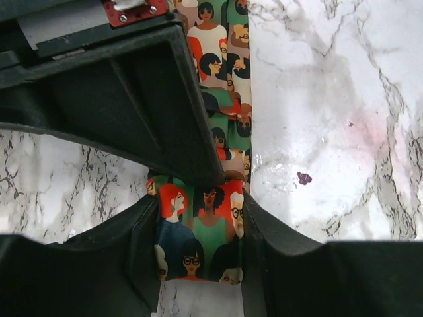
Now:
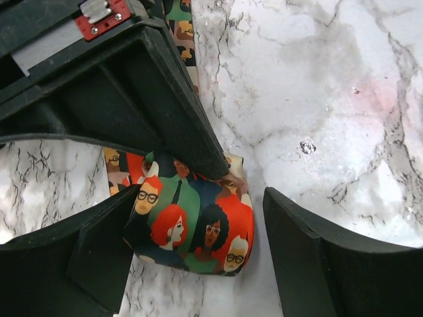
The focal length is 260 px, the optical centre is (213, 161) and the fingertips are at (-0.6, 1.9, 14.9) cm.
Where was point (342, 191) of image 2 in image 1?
[335, 223]
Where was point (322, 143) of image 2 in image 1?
[317, 174]
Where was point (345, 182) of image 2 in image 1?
[338, 215]
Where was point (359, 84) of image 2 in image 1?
[352, 117]
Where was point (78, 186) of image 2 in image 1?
[53, 210]
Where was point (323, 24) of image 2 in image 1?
[320, 53]
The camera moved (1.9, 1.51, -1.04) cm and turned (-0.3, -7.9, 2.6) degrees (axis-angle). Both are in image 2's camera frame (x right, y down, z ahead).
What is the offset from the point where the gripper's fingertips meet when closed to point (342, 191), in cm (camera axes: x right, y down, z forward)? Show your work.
In image 1: (335, 223)
Lens distortion: small
Corrected for the turn = (335, 223) rotated by (0.3, 7.9, -2.6) degrees = (385, 220)
Shift in x = 385 − 342 = 43 px
Pixels from centre = 385 − 213 = 172 px
Depth = (focal length × move right − pixels from centre × move ahead) ÷ shift = (260 × 1.9 − 172 × (-1.04)) ÷ 43 = (494 − (-178.88)) ÷ 43 = 672.88 ÷ 43 = 15.6 cm
Right of the camera = (x − centre x) × depth ÷ focal length = (342 − 213) × 15.6 ÷ 260 = 7.7 cm
Down from the camera = (y − centre y) × depth ÷ focal length = (191 − 161) × 15.6 ÷ 260 = 1.8 cm
Offset = (right, down, depth) − fingertips = (7.7, 1.8, 15.6) − (-0.6, 1.9, 14.9) = (8.3, -0.1, 0.7) cm
Between the fingers? no
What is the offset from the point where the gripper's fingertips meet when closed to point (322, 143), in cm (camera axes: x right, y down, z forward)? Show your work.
In image 1: (317, 174)
Lens distortion: small
Corrected for the turn = (317, 174) rotated by (0.3, 7.9, -2.6) degrees = (362, 168)
Shift in x = 362 − 322 = 40 px
Pixels from centre = 362 − 213 = 149 px
Depth = (focal length × move right − pixels from centre × move ahead) ÷ shift = (260 × 1.9 − 149 × (-1.04)) ÷ 40 = (494 − (-154.96)) ÷ 40 = 648.96 ÷ 40 = 16.2 cm
Right of the camera = (x − centre x) × depth ÷ focal length = (322 − 213) × 16.2 ÷ 260 = 6.8 cm
Down from the camera = (y − centre y) × depth ÷ focal length = (143 − 161) × 16.2 ÷ 260 = -1.1 cm
Offset = (right, down, depth) − fingertips = (6.8, -1.1, 16.2) − (-0.6, 1.9, 14.9) = (7.4, -3.0, 1.3) cm
Between the fingers? no
